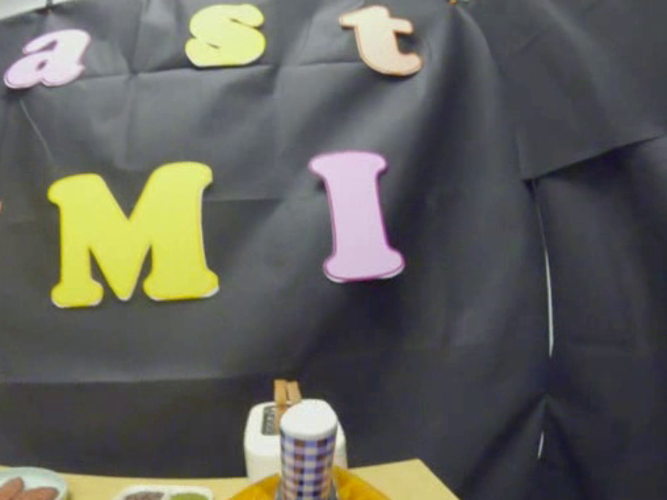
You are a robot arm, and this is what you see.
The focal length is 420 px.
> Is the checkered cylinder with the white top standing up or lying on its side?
It is standing upright.
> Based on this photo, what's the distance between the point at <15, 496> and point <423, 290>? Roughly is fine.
92 centimetres
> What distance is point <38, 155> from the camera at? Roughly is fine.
76 centimetres
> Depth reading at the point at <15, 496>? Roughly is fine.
41 centimetres
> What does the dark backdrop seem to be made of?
Thin black fabric or sheeting
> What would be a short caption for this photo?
Colourful cut-out letters above a table
